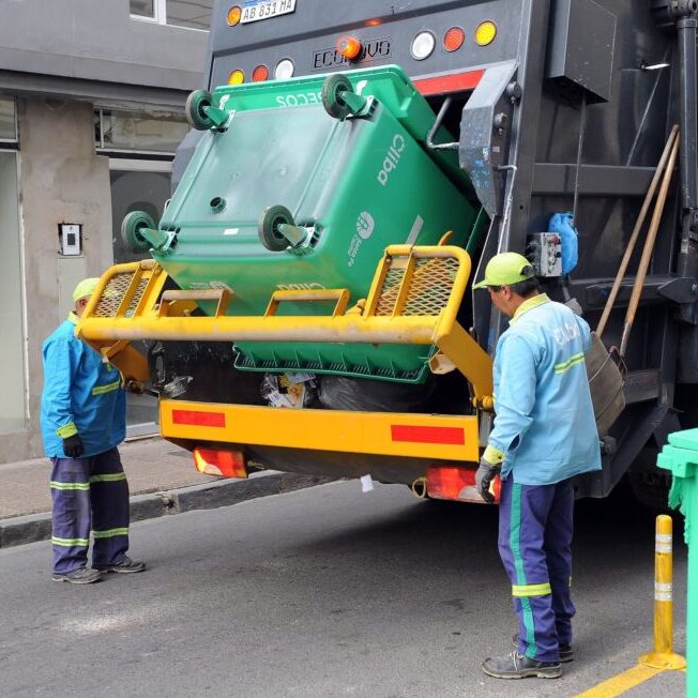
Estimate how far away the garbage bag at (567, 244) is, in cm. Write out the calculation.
Opposite edges: (557, 212), (573, 271)
True size ≈ 25.7 cm
Size in the image = sqrt((573 - 557)^2 + (271 - 212)^2) = 61 px
Focal length ≈ 1180 px
Distance from the camera = focal length * true size / size in the image = 1180 * 25.7 / 61 = 497.1 cm
